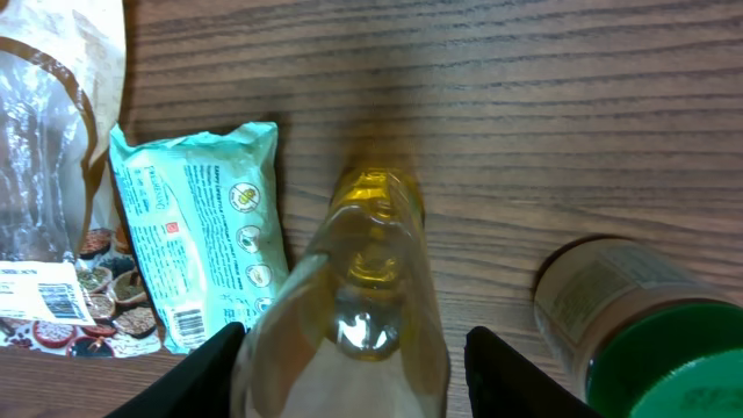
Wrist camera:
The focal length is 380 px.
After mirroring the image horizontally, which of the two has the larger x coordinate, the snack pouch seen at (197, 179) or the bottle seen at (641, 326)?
The snack pouch
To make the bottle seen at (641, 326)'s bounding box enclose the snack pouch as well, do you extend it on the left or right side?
Left
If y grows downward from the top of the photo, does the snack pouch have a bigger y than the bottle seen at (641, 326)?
No
